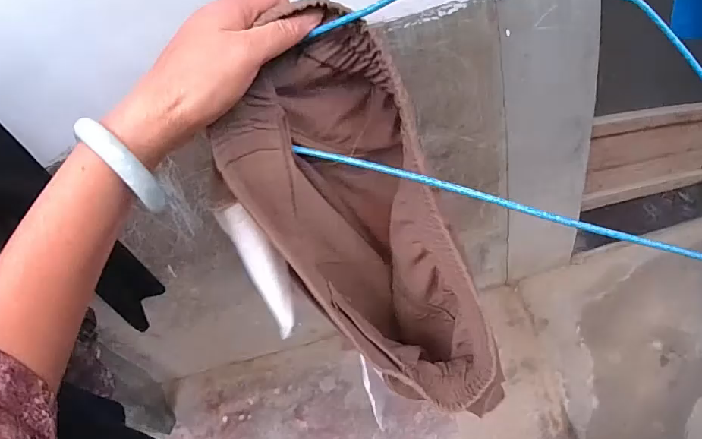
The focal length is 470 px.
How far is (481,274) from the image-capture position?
1.52 m

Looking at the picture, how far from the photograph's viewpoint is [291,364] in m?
1.57

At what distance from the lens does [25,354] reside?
0.690ft

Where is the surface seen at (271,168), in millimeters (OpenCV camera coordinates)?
(-52, -35, 304)

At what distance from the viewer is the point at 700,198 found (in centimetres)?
154.8

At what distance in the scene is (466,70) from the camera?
95.8cm

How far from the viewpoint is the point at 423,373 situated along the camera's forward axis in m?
0.42

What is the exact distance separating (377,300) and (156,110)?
314mm

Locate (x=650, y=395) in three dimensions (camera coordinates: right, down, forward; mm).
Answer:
(981, 516, 1202)

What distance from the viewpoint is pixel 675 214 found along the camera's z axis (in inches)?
60.67

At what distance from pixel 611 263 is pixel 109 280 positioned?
1.56 metres

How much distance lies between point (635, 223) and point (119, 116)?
1806 millimetres

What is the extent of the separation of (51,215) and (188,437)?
157.6 centimetres

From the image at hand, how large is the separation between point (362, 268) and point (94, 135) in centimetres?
26.8

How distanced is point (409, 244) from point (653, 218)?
1622 millimetres

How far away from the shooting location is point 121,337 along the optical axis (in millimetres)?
1381

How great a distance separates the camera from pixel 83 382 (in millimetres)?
824

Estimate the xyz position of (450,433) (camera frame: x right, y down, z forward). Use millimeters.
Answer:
(312, 653, 1308)
